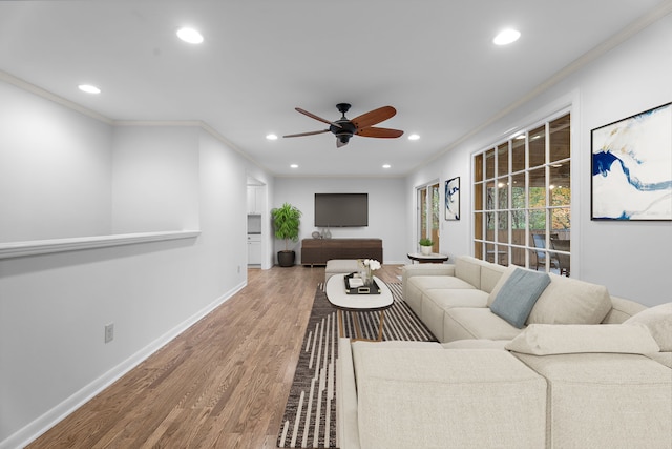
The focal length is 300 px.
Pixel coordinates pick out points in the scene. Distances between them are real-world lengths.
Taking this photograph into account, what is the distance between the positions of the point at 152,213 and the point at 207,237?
0.68 meters

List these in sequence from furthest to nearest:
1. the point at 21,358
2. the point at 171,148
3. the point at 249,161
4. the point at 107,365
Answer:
1. the point at 249,161
2. the point at 171,148
3. the point at 107,365
4. the point at 21,358

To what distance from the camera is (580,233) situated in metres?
2.39

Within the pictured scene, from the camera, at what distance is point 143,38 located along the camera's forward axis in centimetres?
201

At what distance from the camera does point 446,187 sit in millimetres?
5234

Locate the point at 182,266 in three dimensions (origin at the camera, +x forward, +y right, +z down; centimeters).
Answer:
(335, -173, 47)

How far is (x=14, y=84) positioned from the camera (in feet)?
8.24

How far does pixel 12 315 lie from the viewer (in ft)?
5.52

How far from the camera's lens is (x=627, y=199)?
1.96 m

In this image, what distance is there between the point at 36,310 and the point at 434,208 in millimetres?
5956

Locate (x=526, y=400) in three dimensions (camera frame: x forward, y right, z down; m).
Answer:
(0.84, 0.54, 0.49)

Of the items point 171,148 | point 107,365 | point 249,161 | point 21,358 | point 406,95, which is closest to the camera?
point 21,358

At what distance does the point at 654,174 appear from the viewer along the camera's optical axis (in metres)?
1.79

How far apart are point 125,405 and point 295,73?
8.99 feet

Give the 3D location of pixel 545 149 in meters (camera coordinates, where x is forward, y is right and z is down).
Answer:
(2.87, 2.01, -0.72)

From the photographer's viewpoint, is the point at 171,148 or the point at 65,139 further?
the point at 171,148

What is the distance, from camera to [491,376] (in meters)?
0.86

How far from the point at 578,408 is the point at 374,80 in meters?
2.56

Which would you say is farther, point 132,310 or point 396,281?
point 396,281

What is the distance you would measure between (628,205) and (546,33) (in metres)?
1.25

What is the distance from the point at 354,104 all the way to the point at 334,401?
2715mm

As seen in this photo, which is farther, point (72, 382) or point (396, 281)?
point (396, 281)

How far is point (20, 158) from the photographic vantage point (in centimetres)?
261
